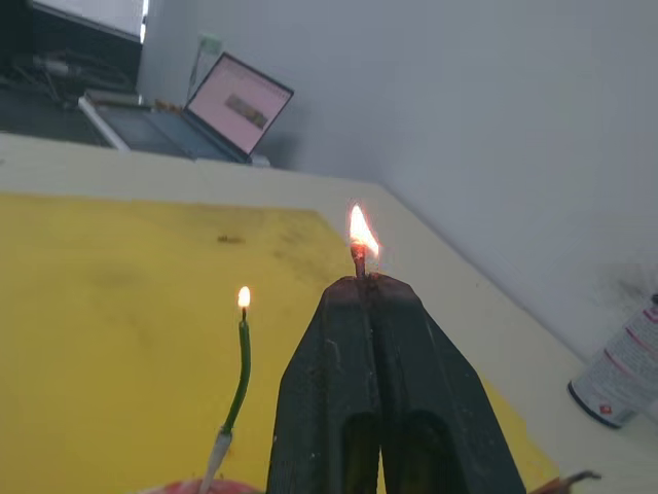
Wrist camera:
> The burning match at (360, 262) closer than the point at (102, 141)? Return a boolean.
True
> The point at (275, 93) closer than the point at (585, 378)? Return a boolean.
False
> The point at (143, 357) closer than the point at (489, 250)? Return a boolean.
True
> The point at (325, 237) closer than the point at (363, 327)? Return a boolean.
False
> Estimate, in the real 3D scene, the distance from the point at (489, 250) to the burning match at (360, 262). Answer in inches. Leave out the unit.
24.1
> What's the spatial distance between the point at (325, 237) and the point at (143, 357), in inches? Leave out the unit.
11.0
